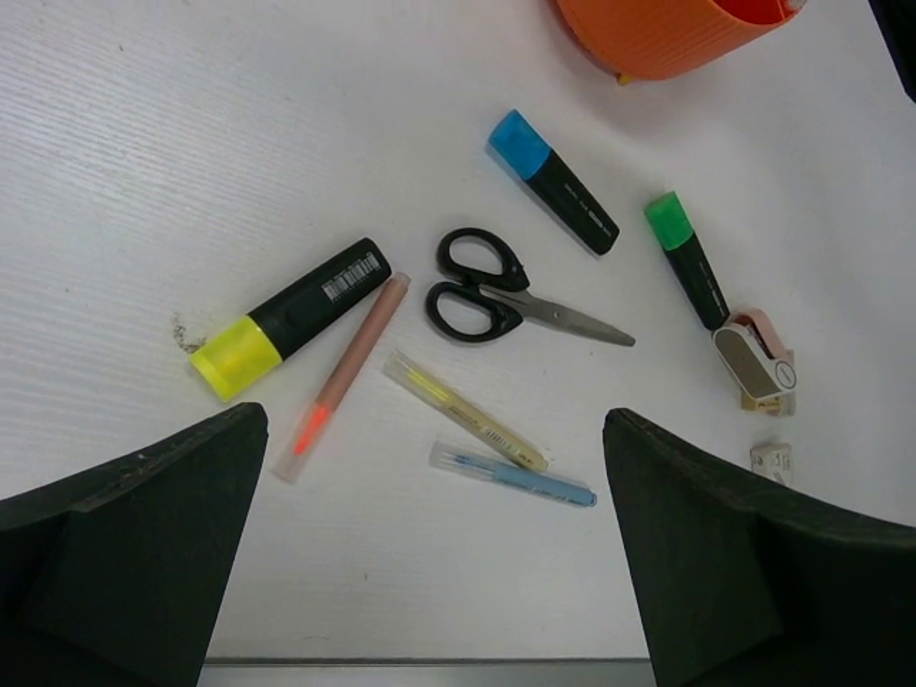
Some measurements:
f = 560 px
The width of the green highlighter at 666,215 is 2.4 centimetres.
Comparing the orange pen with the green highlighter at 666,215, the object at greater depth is the green highlighter.
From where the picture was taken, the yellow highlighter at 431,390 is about 30.4 centimetres away.
